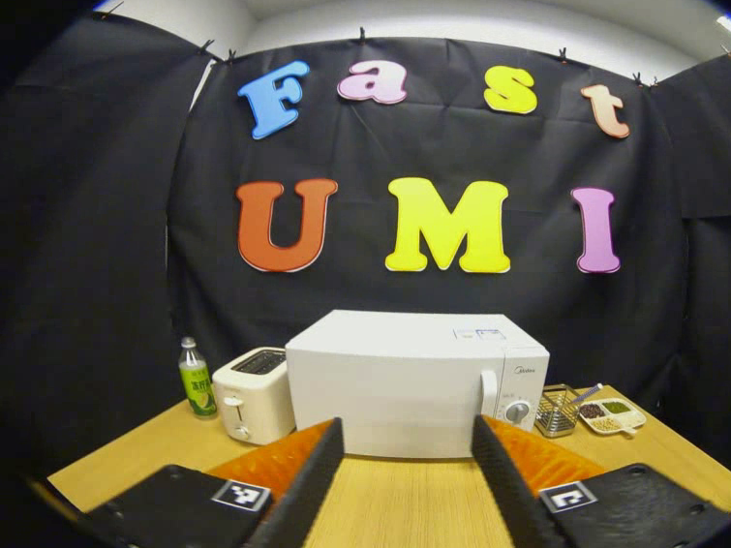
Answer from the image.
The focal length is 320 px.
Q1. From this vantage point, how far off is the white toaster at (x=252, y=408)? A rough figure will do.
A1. roughly 0.45m

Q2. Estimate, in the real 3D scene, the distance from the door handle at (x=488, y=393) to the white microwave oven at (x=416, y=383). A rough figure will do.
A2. roughly 0.10m

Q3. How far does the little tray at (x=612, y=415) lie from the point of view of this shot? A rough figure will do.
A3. roughly 0.43m

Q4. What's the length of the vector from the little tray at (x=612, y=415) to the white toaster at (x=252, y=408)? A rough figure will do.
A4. roughly 0.71m

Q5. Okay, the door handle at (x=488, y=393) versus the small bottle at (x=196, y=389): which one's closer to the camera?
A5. the door handle

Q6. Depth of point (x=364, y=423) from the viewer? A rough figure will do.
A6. roughly 0.42m

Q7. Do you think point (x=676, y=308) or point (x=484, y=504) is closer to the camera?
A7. point (x=484, y=504)

